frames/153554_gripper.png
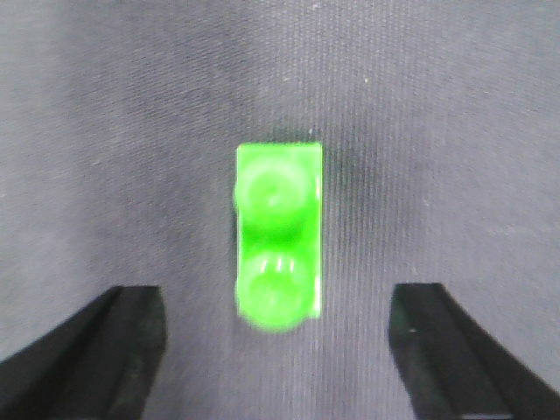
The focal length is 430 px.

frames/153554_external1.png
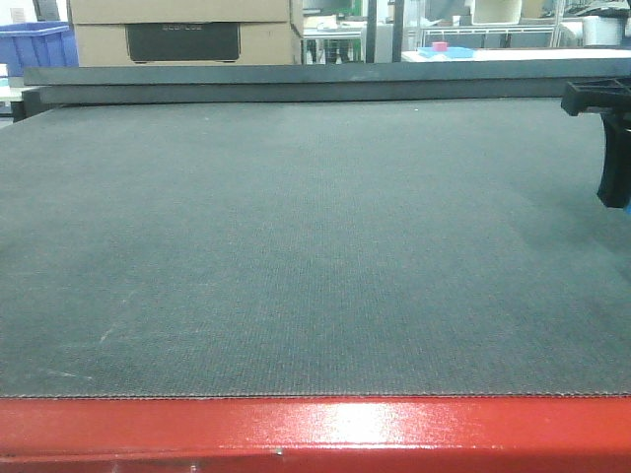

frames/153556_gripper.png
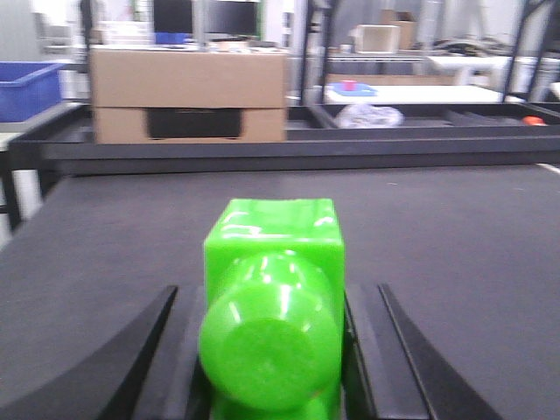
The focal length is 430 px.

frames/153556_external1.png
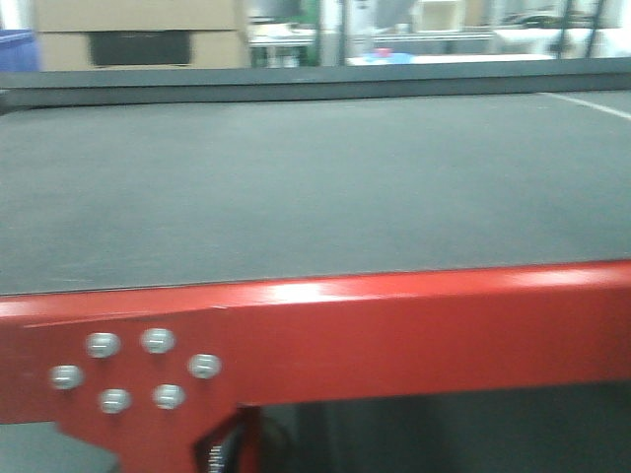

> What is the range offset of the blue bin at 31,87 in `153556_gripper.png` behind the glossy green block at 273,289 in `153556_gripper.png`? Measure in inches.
55.7 in
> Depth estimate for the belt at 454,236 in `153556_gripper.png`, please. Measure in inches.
31.3 in
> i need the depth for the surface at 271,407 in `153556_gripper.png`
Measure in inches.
3.6 in
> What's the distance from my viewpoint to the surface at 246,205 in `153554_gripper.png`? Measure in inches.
5.5 in
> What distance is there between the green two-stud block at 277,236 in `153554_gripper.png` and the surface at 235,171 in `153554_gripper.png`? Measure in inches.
1.9 in
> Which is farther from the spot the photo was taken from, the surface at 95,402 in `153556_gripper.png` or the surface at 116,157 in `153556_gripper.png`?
the surface at 116,157 in `153556_gripper.png`
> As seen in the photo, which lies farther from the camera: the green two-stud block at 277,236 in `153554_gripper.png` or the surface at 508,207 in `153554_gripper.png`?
the surface at 508,207 in `153554_gripper.png`
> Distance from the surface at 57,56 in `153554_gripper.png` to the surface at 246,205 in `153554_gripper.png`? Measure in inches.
4.4 in
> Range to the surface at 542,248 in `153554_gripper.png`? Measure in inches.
6.6 in
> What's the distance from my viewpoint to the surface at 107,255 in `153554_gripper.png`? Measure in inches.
7.6 in
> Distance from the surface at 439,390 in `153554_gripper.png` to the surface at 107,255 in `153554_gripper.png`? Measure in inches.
6.2 in
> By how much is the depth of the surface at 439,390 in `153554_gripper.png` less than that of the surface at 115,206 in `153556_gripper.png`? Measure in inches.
31.7 in
